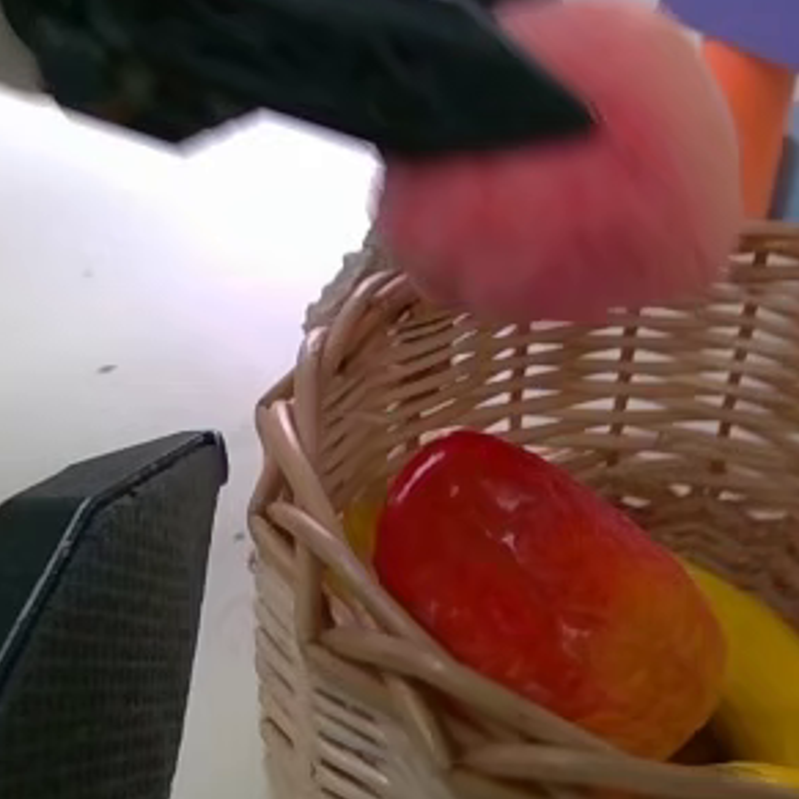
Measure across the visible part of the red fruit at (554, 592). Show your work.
Actual size ≈ 7.0 cm
Edges: (390, 494), (718, 690)
Size in pixels = √((718 - 390)² + (690 - 494)²) = 382 px
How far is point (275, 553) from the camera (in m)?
0.18
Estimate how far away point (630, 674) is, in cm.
18.1
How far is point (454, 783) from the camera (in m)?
0.15
